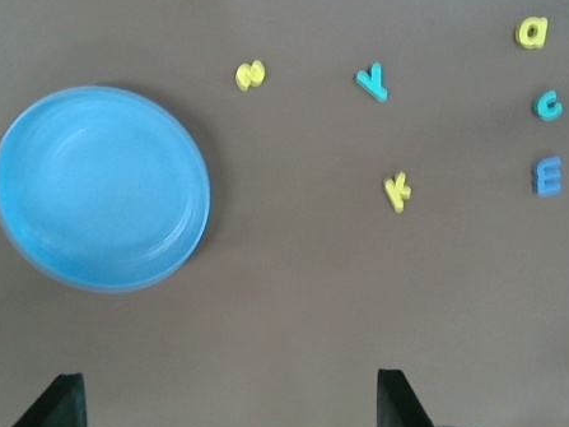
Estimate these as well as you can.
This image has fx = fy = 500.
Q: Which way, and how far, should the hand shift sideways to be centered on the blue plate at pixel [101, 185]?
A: 14.7 centimeters to the left
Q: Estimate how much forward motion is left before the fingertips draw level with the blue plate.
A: 31.3 centimeters
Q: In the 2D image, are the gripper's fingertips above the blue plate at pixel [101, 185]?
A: no
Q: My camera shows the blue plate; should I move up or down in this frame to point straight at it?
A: up
